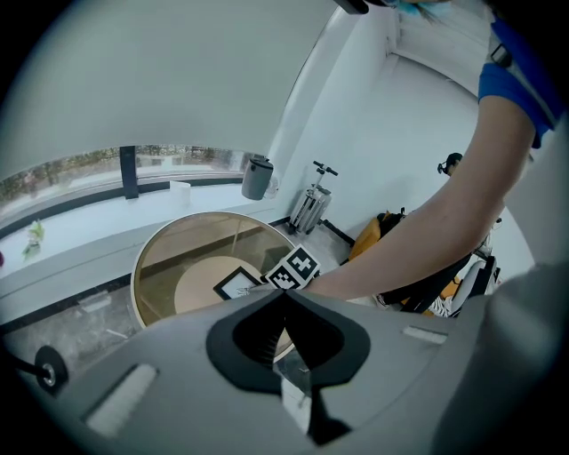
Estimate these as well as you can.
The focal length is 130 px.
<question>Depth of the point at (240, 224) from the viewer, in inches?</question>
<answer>Somewhere near 26.9 in.</answer>
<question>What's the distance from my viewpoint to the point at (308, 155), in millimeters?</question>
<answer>About 1077 mm.</answer>
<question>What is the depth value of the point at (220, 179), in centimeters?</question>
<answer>It's 92.2 cm away.</answer>
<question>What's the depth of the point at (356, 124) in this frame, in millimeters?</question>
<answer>Maybe 1344 mm.</answer>
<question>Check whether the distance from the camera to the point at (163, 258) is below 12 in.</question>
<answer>No.</answer>
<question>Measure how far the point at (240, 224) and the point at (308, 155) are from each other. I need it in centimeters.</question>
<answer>About 83.3 cm.</answer>
